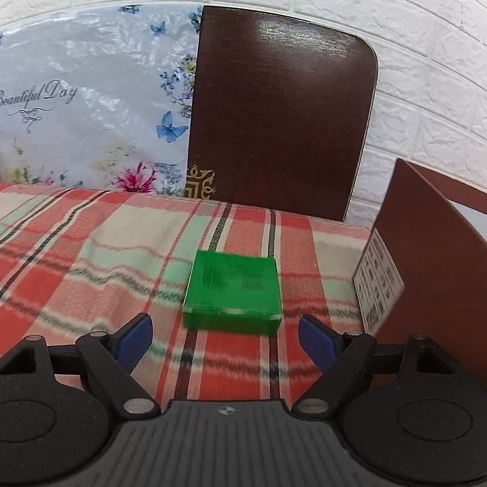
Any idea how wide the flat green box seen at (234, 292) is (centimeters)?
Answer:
around 5.9 cm
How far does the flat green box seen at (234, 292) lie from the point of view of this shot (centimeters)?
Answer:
around 18.3 cm
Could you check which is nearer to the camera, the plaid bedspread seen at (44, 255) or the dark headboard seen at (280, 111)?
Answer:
the plaid bedspread
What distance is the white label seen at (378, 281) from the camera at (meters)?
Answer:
around 0.174 m
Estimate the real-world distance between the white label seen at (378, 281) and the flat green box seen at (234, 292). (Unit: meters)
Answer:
around 0.094 m
